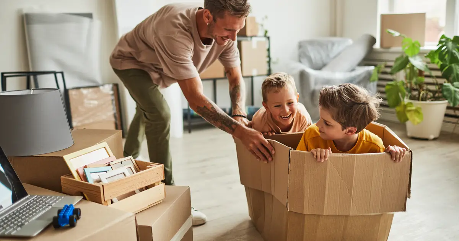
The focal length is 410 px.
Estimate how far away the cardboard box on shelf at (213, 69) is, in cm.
416.4
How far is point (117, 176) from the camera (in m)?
1.487
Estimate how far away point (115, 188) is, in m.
1.449
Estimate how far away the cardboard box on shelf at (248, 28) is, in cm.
419.5
